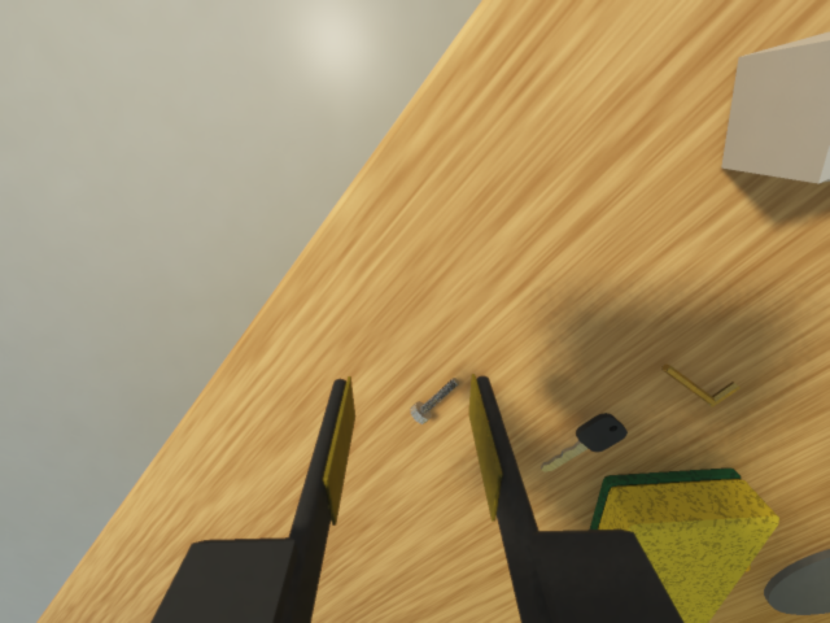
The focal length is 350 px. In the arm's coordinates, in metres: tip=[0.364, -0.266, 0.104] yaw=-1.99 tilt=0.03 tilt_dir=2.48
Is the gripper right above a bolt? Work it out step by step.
Bolt: at (423, 408)
Going straight down, the gripper lands at: (411, 288)
Gap right in the picture ≈ 0.005 m
Gap up in the picture ≈ -0.057 m
Picture right, in the arm's axes = (cos(yaw), sin(yaw)) = (cos(-1.99), sin(-1.99)) = (-0.407, -0.913)
Picture up, in the arm's axes = (-sin(yaw), cos(yaw)) = (0.913, -0.407)
Move = gap right * picture right + gap up * picture up = 0.005 * (-0.407, -0.913) + (-0.057) * (0.913, -0.407) = (-0.054, 0.019) m
Goal = tip + move = (0.364, -0.266) + (-0.054, 0.019) = (0.310, -0.247) m
Distance to move = sqrt((-0.054)^2 + 0.019^2) = 0.057 m
Lined up (within 0.02 m)? 0.057 >= 0.02, so no
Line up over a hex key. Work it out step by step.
Hex key: at (698, 390)
Going straight down, the gripper lands at: (411, 288)
Gap right in the picture ≈ 0.129 m
Gap up in the picture ≈ -0.051 m
Picture right, in the arm's axes = (cos(yaw), sin(yaw)) = (cos(-1.99), sin(-1.99)) = (-0.407, -0.913)
Picture up, in the arm's axes = (-sin(yaw), cos(yaw)) = (0.913, -0.407)
Move = gap right * picture right + gap up * picture up = 0.129 * (-0.407, -0.913) + (-0.051) * (0.913, -0.407) = (-0.099, -0.097) m
Goal = tip + move = (0.364, -0.266) + (-0.099, -0.097) = (0.265, -0.363) m
Distance to move = sqrt((-0.099)^2 + (-0.097)^2) = 0.139 m
Already lined up (within 0.02 m)? 0.139 >= 0.02, so no
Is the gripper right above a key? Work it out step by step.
Key: at (590, 439)
Going straight down, the gripper lands at: (411, 288)
Gap right in the picture ≈ 0.087 m
Gap up in the picture ≈ -0.083 m
Picture right, in the arm's axes = (cos(yaw), sin(yaw)) = (cos(-1.99), sin(-1.99)) = (-0.407, -0.913)
Picture up, in the arm's axes = (-sin(yaw), cos(yaw)) = (0.913, -0.407)
Move = gap right * picture right + gap up * picture up = 0.087 * (-0.407, -0.913) + (-0.083) * (0.913, -0.407) = (-0.111, -0.046) m
Goal = tip + move = (0.364, -0.266) + (-0.111, -0.046) = (0.253, -0.312) m
Distance to move = sqrt((-0.111)^2 + (-0.046)^2) = 0.120 m
Lined up (within 0.02 m)? 0.120 >= 0.02, so no
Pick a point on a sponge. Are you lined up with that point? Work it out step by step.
Sponge: at (690, 530)
Going straight down, the gripper lands at: (411, 288)
Gap right in the picture ≈ 0.131 m
Gap up in the picture ≈ -0.115 m
Picture right, in the arm's axes = (cos(yaw), sin(yaw)) = (cos(-1.99), sin(-1.99)) = (-0.407, -0.913)
Picture up, in the arm's axes = (-sin(yaw), cos(yaw)) = (0.913, -0.407)
Move = gap right * picture right + gap up * picture up = 0.131 * (-0.407, -0.913) + (-0.115) * (0.913, -0.407) = (-0.158, -0.073) m
Goal = tip + move = (0.364, -0.266) + (-0.158, -0.073) = (0.206, -0.339) m
Distance to move = sqrt((-0.158)^2 + (-0.073)^2) = 0.174 m
Lined up (within 0.02 m)? 0.174 >= 0.02, so no
